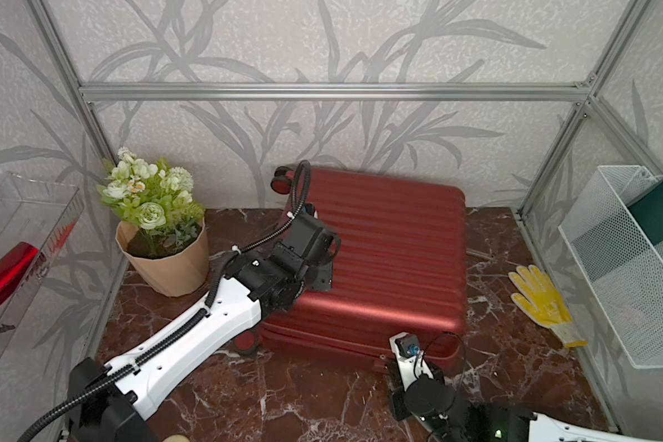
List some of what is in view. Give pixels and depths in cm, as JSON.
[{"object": "beige slotted plastic scoop", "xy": [476, 236], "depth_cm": 117.8}]
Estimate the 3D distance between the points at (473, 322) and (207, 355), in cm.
72.4
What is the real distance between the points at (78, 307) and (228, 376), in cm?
41.8
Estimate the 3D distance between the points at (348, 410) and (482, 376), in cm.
30.9
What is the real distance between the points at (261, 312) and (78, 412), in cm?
22.7
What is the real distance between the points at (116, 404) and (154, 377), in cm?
4.3
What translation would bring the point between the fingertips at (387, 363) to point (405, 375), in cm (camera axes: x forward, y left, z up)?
-10.6, -1.1, 1.0
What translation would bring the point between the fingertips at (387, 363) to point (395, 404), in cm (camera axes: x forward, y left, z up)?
-10.2, 0.5, -3.9
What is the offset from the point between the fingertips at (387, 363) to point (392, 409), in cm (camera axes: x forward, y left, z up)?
-10.0, 0.9, -4.8
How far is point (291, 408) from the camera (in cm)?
86.6
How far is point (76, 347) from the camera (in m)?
0.984
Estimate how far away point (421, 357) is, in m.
0.647
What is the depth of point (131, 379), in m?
0.432
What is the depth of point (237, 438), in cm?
82.9
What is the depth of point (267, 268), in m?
0.540
